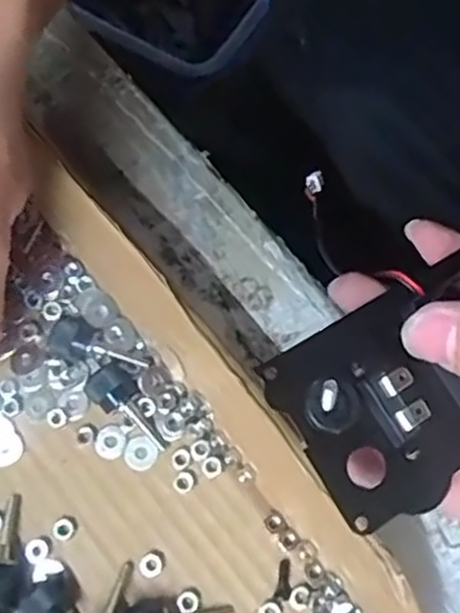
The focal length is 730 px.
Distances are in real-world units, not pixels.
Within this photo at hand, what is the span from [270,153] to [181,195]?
0.560ft

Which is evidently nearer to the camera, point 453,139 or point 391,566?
point 391,566

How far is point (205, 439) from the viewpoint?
0.266 m

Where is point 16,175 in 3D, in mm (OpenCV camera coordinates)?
(-69, -43, 243)

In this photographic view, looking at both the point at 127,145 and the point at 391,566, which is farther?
the point at 127,145

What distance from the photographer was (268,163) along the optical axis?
451 mm

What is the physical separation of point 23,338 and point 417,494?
15.8 centimetres

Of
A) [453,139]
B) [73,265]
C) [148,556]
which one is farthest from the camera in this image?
[453,139]

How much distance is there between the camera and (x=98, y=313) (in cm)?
27.9

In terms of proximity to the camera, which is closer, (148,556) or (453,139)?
(148,556)

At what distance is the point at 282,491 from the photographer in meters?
0.255

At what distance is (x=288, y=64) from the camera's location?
0.484 metres

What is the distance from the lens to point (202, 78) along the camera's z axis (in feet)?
2.672

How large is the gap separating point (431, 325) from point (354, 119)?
23.8 centimetres

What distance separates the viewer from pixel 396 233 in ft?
1.442

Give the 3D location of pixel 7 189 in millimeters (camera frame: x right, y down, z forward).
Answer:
(-71, -38, 242)

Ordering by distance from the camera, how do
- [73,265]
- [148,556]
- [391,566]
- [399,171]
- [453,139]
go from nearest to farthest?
[391,566]
[148,556]
[73,265]
[453,139]
[399,171]

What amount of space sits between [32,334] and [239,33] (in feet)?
2.070

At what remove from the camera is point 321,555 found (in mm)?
252

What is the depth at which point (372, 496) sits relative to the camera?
20.1cm

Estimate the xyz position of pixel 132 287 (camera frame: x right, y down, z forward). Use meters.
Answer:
(-0.035, -0.007, 0.267)

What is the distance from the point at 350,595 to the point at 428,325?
0.105m

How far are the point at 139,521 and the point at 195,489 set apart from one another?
0.022 meters
